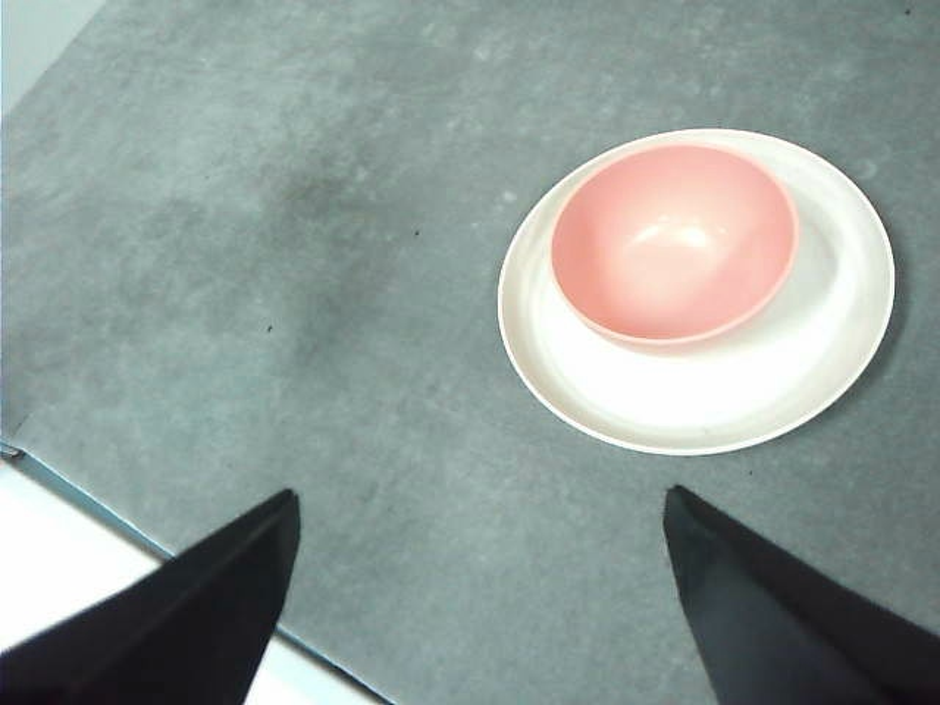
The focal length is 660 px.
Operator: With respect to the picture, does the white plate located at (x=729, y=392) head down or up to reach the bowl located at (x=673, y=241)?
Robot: up
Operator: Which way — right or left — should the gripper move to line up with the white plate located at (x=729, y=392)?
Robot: right
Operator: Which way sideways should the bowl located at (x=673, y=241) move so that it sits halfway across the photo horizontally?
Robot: left
